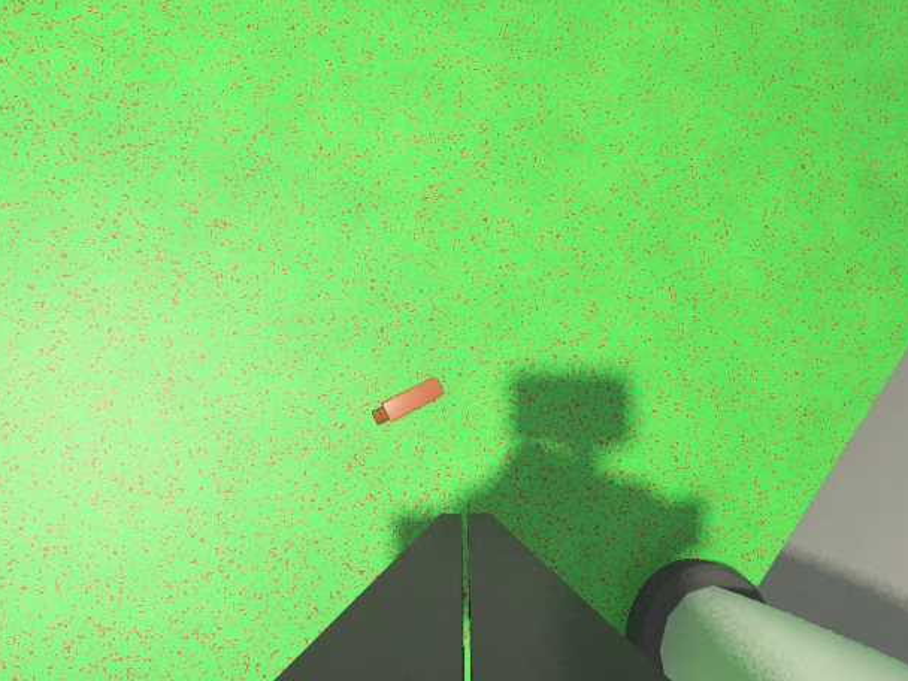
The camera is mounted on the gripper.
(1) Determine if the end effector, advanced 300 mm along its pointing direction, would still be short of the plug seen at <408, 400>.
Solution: no
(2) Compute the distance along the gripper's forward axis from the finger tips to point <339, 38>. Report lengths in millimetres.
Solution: 292 mm
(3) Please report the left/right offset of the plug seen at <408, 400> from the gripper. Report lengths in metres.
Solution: left by 0.029 m
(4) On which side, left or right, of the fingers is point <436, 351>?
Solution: left
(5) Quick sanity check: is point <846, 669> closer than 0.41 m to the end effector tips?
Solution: yes
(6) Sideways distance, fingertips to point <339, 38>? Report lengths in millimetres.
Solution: left by 71 mm
